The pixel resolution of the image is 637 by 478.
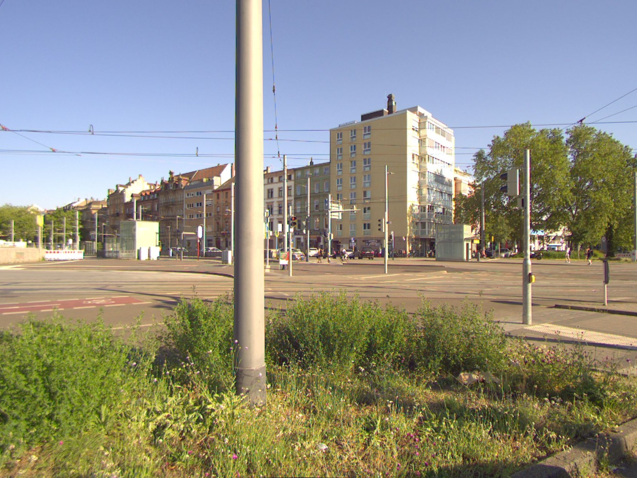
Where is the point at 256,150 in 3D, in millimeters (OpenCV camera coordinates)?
(-566, -774, 3568)

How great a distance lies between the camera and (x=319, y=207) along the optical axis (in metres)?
74.9

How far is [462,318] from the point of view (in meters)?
8.66

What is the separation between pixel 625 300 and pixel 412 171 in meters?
57.2

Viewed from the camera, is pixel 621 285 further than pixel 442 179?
No

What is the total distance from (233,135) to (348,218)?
67342mm

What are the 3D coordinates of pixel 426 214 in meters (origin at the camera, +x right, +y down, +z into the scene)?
(18.03, -3.86, 66.65)

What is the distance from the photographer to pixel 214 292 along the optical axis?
16.9ft

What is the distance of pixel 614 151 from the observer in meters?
62.1

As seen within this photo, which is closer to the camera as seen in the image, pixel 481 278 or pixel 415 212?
pixel 481 278

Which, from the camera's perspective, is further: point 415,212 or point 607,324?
point 415,212

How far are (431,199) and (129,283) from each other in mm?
60399

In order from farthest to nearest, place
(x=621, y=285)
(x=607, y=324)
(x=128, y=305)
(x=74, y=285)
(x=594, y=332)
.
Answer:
(x=621, y=285)
(x=74, y=285)
(x=128, y=305)
(x=607, y=324)
(x=594, y=332)

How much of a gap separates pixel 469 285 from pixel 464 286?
1.03 ft

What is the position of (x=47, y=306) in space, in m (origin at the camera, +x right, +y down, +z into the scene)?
(-6.55, 1.57, 9.26)

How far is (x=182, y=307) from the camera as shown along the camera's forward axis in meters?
9.52

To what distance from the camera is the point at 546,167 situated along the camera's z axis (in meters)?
54.3

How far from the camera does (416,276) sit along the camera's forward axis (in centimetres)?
1925

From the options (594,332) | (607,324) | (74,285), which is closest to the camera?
(594,332)

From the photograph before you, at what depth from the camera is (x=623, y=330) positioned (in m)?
7.27

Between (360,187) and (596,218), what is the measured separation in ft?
115

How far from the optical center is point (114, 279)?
1672cm

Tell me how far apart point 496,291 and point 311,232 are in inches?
2495
